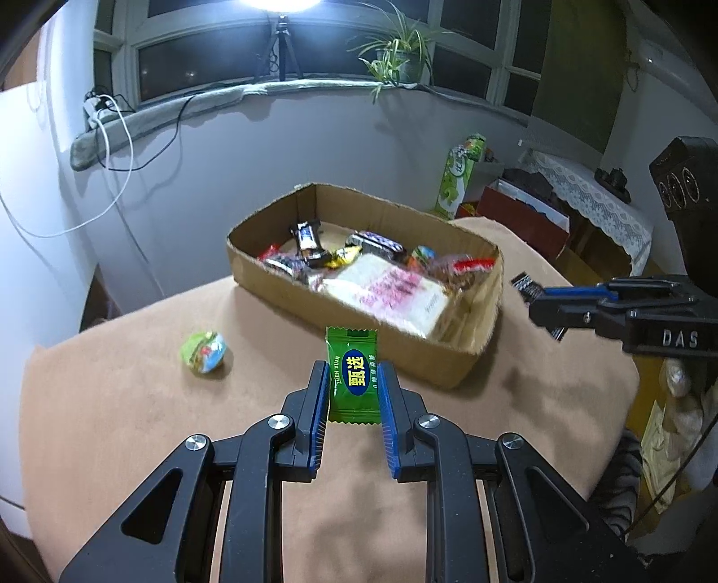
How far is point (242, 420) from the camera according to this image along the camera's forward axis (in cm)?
19.1

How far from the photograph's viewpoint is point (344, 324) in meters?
0.220

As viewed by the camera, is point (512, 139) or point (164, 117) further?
point (512, 139)

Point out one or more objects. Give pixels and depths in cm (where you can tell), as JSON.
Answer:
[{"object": "round green-and-blue wrapped sweet", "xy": [203, 352], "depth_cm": 20.8}, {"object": "large pink-printed bread pack", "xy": [391, 298], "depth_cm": 22.8}, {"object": "open cardboard box", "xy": [467, 359], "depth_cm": 18.2}, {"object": "potted plant", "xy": [395, 50]}, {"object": "tall green carton", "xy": [458, 175], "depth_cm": 81.3}, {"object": "tan tabletop", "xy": [112, 426]}]

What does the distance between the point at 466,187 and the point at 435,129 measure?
0.708ft

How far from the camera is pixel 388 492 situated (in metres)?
0.162

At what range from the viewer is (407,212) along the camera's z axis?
12.39 inches

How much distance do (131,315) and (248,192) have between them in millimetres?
460

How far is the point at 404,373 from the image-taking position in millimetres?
236

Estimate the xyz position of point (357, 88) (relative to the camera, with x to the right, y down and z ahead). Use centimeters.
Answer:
(0.9, -51.3, 53.6)

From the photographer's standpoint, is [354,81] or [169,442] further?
[354,81]

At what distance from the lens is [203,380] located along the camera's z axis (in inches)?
8.23

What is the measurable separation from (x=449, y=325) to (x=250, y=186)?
0.567 meters

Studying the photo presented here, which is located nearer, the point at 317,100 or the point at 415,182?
the point at 317,100

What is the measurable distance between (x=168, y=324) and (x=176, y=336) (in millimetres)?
21

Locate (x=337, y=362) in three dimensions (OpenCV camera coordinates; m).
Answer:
(-0.007, 0.029, 0.120)

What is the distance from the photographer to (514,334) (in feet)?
0.896

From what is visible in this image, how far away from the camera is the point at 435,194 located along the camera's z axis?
0.915m
